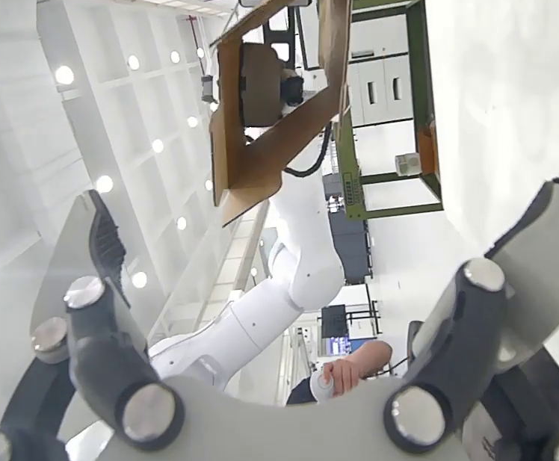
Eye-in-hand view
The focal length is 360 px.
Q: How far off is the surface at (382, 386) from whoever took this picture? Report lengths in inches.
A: 2.6
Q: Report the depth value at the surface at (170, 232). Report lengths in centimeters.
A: 577.0
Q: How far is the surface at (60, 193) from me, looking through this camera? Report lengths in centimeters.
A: 437.9
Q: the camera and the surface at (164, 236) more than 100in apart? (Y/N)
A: Y
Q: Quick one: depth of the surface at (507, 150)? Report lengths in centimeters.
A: 37.3
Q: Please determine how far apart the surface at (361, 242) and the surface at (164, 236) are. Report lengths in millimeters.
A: 3052
